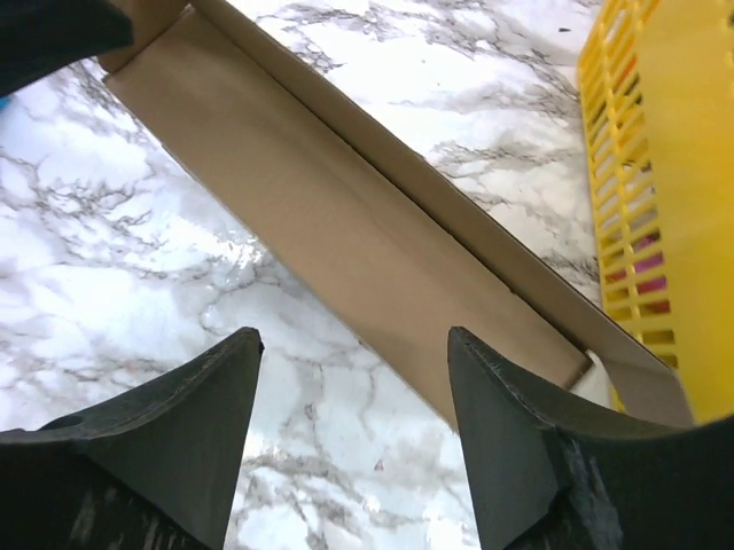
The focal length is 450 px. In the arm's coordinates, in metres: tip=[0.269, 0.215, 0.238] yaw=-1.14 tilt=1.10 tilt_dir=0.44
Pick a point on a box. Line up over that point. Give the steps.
Box: at (388, 243)
Going straight down, the gripper lands at: (367, 363)
Gap right in the picture ≈ 0.015 m
Gap up in the picture ≈ 0.048 m
Picture right, in the arm's axes = (cos(yaw), sin(yaw)) = (cos(-1.14), sin(-1.14)) = (0.418, -0.909)
Picture up, in the arm's axes = (-sin(yaw), cos(yaw)) = (0.909, 0.418)
Move = gap right · picture right + gap up · picture up = 0.015 · (0.418, -0.909) + 0.048 · (0.909, 0.418) = (0.050, 0.006) m
New position = tip + move = (0.269, 0.215) + (0.050, 0.006) = (0.319, 0.221) m
Distance to move = √(0.050² + 0.006²) = 0.050 m
Lined up already (within 0.02 m)? 0.050 ≥ 0.02, so no
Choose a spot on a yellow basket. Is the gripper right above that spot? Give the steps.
Yellow basket: at (656, 63)
Going straight down, the gripper lands at: (367, 363)
Gap right in the picture ≈ 0.183 m
Gap up in the picture ≈ 0.173 m
Picture right, in the arm's axes = (cos(yaw), sin(yaw)) = (cos(-1.14), sin(-1.14)) = (0.418, -0.909)
Picture up, in the arm's axes = (-sin(yaw), cos(yaw)) = (0.909, 0.418)
Move = gap right · picture right + gap up · picture up = 0.183 · (0.418, -0.909) + 0.173 · (0.909, 0.418) = (0.234, -0.094) m
New position = tip + move = (0.269, 0.215) + (0.234, -0.094) = (0.503, 0.121) m
Distance to move = √(0.234² + (-0.094)²) = 0.252 m
Lined up (within 0.02 m)? 0.252 ≥ 0.02, so no
